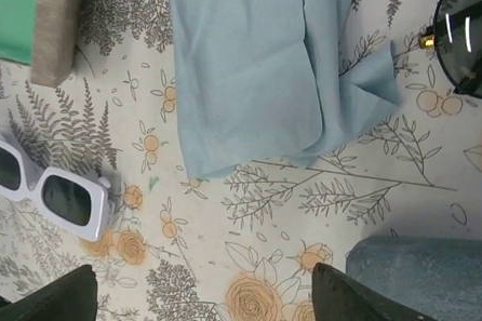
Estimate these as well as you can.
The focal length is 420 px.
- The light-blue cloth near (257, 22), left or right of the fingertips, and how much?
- 0.030 m to the right.
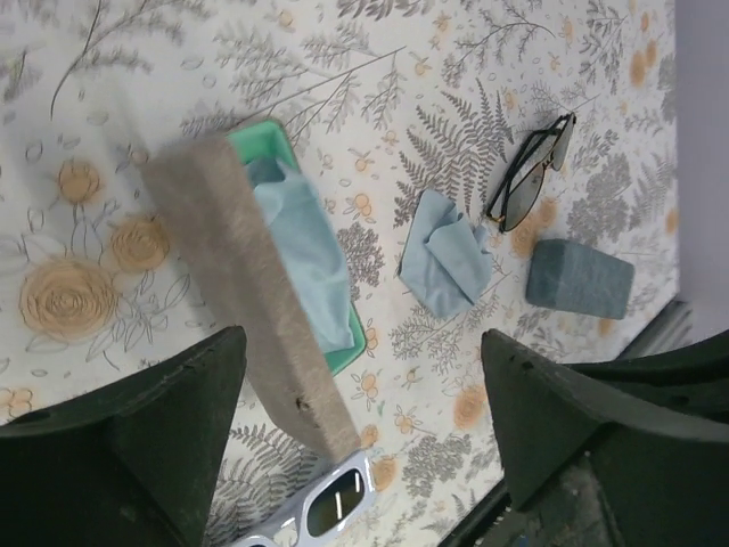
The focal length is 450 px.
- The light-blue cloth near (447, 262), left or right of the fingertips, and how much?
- 0.065 m to the right.
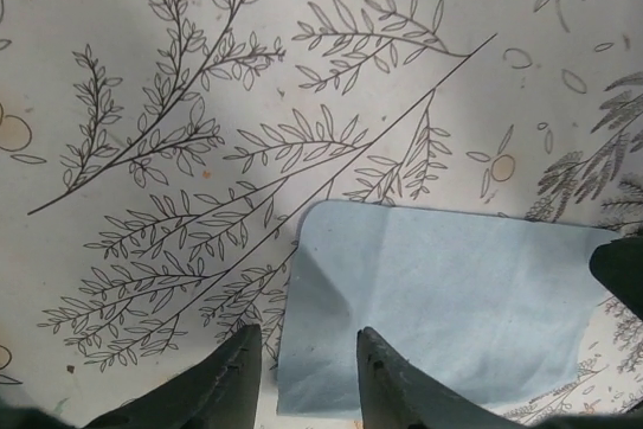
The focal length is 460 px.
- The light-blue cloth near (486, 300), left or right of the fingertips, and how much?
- 0.068 m to the right.
